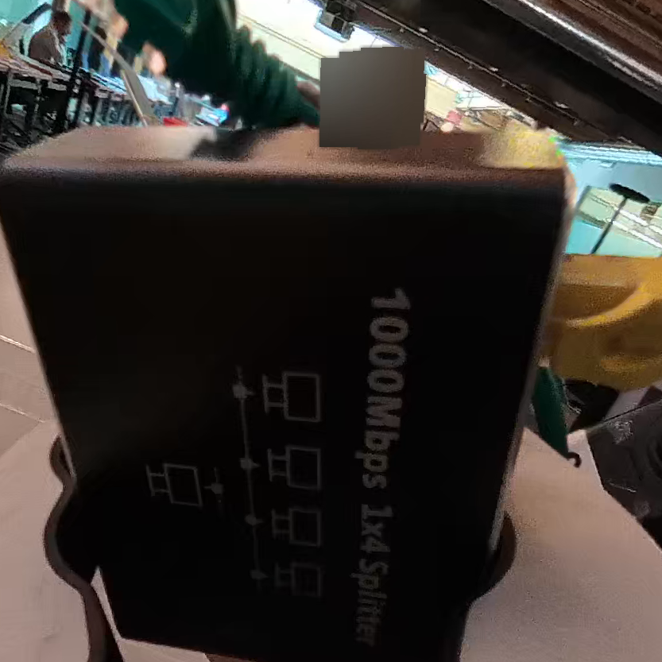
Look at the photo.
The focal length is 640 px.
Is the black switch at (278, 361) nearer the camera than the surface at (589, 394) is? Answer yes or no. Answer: yes
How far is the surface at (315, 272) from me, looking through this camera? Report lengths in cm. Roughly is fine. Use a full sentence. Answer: The surface at (315, 272) appears at a camera distance of 7 centimetres.
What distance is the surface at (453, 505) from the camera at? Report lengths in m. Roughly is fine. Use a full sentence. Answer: In this image, the depth of the surface at (453, 505) is roughly 0.08 metres.
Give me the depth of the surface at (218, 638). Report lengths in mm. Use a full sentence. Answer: The distance between the lens and the surface at (218, 638) is 99 millimetres.
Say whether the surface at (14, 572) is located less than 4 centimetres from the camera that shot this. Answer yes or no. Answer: no
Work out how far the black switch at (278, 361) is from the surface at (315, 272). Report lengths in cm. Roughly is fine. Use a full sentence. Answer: The distance separating the black switch at (278, 361) and the surface at (315, 272) is roughly 1 centimetre.
